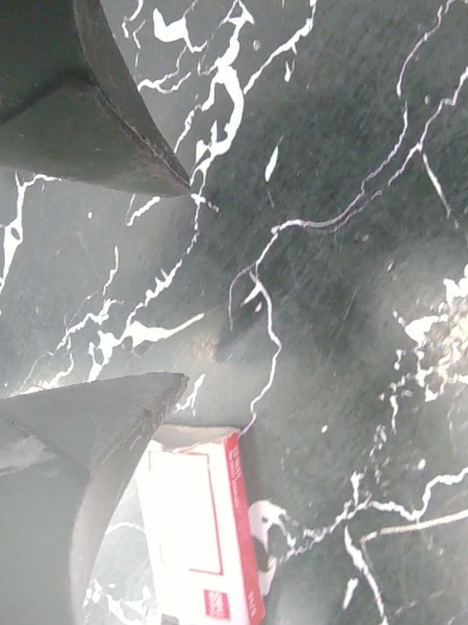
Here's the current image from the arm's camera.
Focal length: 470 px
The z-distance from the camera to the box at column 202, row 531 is 16.3 cm.
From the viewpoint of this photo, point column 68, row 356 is 19.8 cm away.
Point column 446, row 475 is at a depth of 13.6 cm.
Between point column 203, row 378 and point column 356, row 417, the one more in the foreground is point column 356, row 417.
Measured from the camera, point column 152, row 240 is 17.0 cm away.
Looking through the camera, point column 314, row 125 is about 13.8 cm away.
